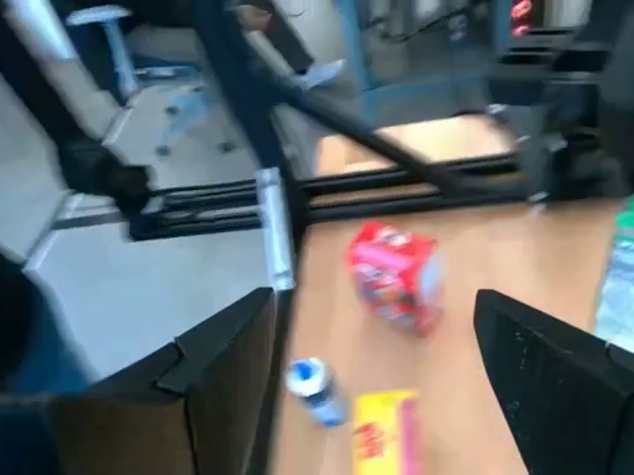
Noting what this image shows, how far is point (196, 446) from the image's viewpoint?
6.3cm

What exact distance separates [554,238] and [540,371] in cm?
47.3

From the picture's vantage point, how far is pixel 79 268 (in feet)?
6.618

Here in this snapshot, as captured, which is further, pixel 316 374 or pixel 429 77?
pixel 429 77

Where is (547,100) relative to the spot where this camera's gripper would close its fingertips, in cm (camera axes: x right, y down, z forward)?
(9.3, -8.2, 8.7)

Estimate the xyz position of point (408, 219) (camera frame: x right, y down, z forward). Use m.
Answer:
(0.122, -0.024, 0.563)

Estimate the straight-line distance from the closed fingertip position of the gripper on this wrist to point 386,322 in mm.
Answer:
383

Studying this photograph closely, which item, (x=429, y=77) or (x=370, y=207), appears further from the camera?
(x=429, y=77)

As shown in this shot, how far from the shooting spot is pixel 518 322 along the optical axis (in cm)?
8.3

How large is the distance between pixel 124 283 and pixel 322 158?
1.484 m

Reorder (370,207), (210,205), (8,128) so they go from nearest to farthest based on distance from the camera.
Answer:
(370,207) → (210,205) → (8,128)

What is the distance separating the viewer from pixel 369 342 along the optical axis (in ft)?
1.543

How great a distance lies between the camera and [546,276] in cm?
45.8

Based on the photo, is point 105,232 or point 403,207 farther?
point 105,232

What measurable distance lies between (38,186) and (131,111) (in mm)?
713

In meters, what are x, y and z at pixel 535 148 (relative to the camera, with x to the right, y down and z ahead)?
(0.284, -0.116, 0.540)

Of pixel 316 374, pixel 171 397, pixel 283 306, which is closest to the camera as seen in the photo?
pixel 171 397

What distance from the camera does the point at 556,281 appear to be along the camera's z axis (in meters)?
0.452

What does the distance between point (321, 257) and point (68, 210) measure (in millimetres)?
2234

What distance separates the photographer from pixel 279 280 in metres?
0.547

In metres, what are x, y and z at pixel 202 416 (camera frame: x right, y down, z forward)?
(-0.017, 0.027, 0.065)

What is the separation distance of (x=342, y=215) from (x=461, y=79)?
1.474 meters

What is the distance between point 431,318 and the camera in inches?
17.52

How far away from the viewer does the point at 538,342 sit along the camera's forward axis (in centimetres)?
7.6

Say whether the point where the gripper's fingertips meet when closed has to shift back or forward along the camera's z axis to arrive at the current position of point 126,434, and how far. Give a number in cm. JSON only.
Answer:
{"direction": "back", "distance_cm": 6.3}

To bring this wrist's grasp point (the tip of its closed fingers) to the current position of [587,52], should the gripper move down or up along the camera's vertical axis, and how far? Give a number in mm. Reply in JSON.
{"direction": "up", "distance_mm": 102}

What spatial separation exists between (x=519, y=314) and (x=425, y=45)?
216.3 centimetres
